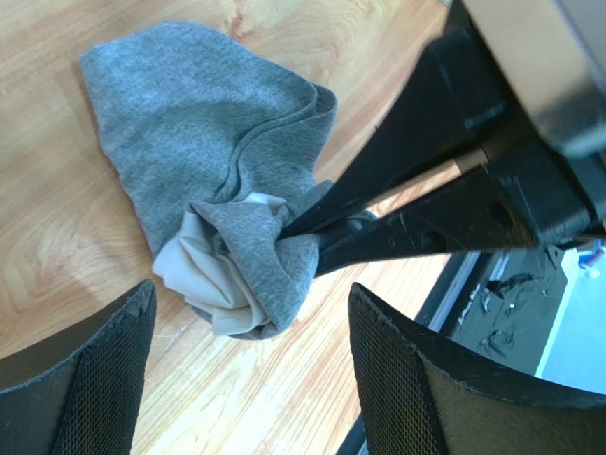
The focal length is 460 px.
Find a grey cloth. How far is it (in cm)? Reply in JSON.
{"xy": [214, 120], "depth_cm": 18.8}
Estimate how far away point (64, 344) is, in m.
0.093
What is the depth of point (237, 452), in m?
0.207
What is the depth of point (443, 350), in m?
0.092
